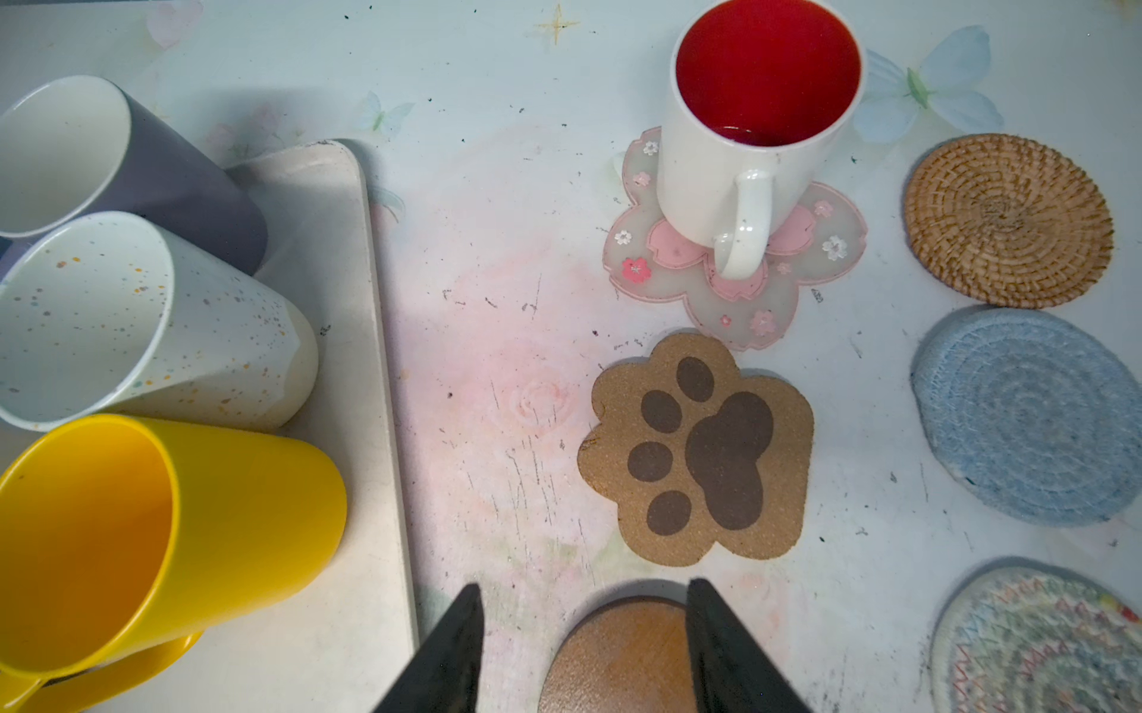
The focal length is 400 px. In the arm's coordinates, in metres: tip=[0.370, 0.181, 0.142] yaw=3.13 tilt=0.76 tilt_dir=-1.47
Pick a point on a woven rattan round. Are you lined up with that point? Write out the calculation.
Woven rattan round: at (1007, 219)
Where the gripper would land, going straight down: (602, 541)
Gap right in the picture ≈ 0.241 m
Gap up in the picture ≈ 0.172 m
Picture right, in the arm's axes = (cos(yaw), sin(yaw)) = (cos(3.13), sin(3.13)) = (-1.000, 0.012)
Picture up, in the arm's axes = (-sin(yaw), cos(yaw)) = (-0.012, -1.000)
Move = gap right × picture right + gap up × picture up = 0.241 × (-1.000, 0.012) + 0.172 × (-0.012, -1.000) = (-0.243, -0.169) m
Goal = tip + move = (0.370, 0.181) + (-0.243, -0.169) = (0.127, 0.012) m
Length of the move = √((-0.243)² + (-0.169)²) = 0.296 m
Lined up (within 0.02 m)? 0.296 ≥ 0.02, so no
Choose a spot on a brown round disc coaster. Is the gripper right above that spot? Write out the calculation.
Brown round disc coaster: at (617, 659)
Where the gripper would land, going straight down: (602, 541)
Gap right in the picture ≈ 0.007 m
Gap up in the picture ≈ -0.049 m
Picture right, in the arm's axes = (cos(yaw), sin(yaw)) = (cos(3.13), sin(3.13)) = (-1.000, 0.012)
Picture up, in the arm's axes = (-sin(yaw), cos(yaw)) = (-0.012, -1.000)
Move = gap right × picture right + gap up × picture up = 0.007 × (-1.000, 0.012) + (-0.049) × (-0.012, -1.000) = (-0.006, 0.049) m
Goal = tip + move = (0.370, 0.181) + (-0.006, 0.049) = (0.364, 0.230) m
Length of the move = √((-0.006)² + 0.049²) = 0.049 m
Lined up (within 0.02 m)? 0.049 ≥ 0.02, so no
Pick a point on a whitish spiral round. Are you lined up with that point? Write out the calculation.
Whitish spiral round: at (1038, 643)
Where the gripper would land, going straight down: (602, 541)
Gap right in the picture ≈ 0.202 m
Gap up in the picture ≈ -0.037 m
Picture right, in the arm's axes = (cos(yaw), sin(yaw)) = (cos(3.13), sin(3.13)) = (-1.000, 0.012)
Picture up, in the arm's axes = (-sin(yaw), cos(yaw)) = (-0.012, -1.000)
Move = gap right × picture right + gap up × picture up = 0.202 × (-1.000, 0.012) + (-0.037) × (-0.012, -1.000) = (-0.202, 0.039) m
Goal = tip + move = (0.370, 0.181) + (-0.202, 0.039) = (0.168, 0.220) m
Length of the move = √((-0.202)² + 0.039²) = 0.206 m
Lined up (within 0.02 m)? 0.206 ≥ 0.02, so no
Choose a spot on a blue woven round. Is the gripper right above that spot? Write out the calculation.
Blue woven round: at (1026, 413)
Where the gripper would land, going straight down: (602, 541)
Gap right in the picture ≈ 0.223 m
Gap up in the picture ≈ 0.064 m
Picture right, in the arm's axes = (cos(yaw), sin(yaw)) = (cos(3.13), sin(3.13)) = (-1.000, 0.012)
Picture up, in the arm's axes = (-sin(yaw), cos(yaw)) = (-0.012, -1.000)
Move = gap right × picture right + gap up × picture up = 0.223 × (-1.000, 0.012) + 0.064 × (-0.012, -1.000) = (-0.224, -0.061) m
Goal = tip + move = (0.370, 0.181) + (-0.224, -0.061) = (0.146, 0.120) m
Length of the move = √((-0.224)² + (-0.061)²) = 0.232 m
Lined up (within 0.02 m)? 0.232 ≥ 0.02, so no
